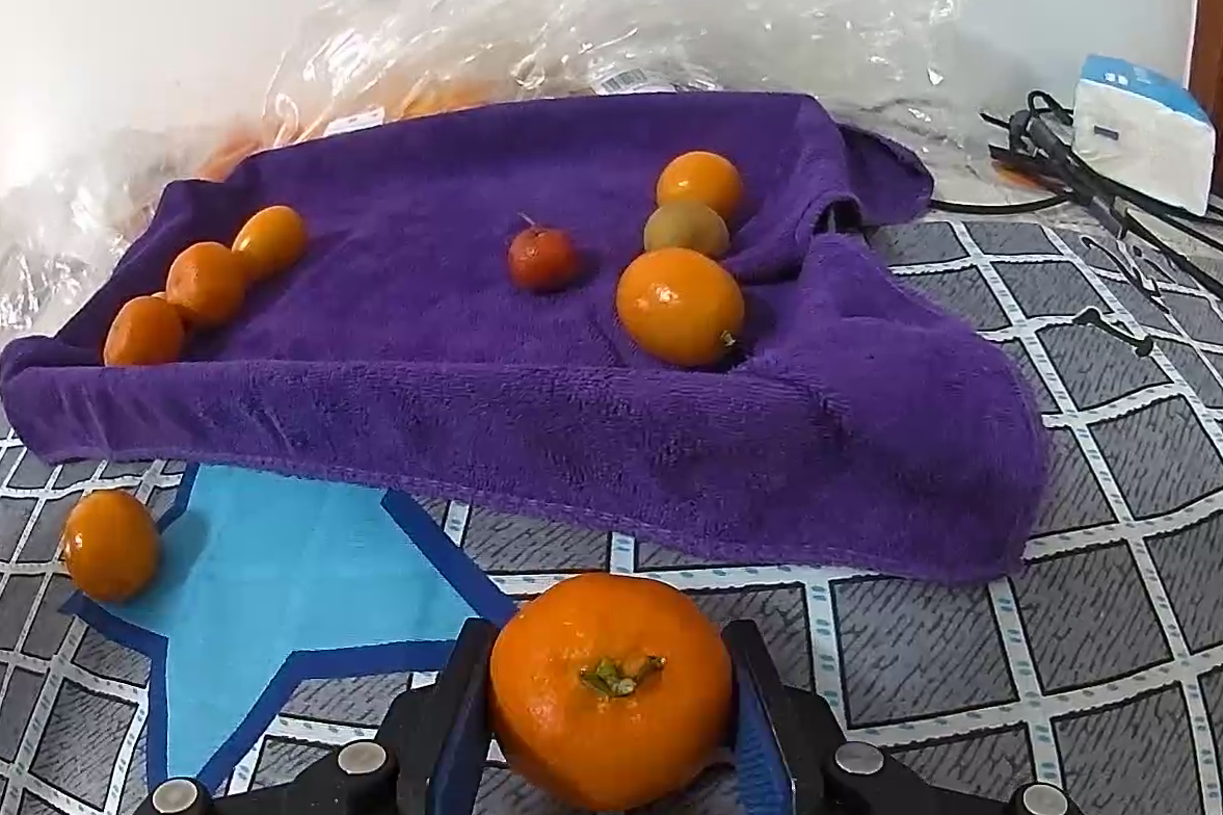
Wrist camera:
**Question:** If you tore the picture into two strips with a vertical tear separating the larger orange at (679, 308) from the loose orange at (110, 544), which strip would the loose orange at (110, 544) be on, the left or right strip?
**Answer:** left

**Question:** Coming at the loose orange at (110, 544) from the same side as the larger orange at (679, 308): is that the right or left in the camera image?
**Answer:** right

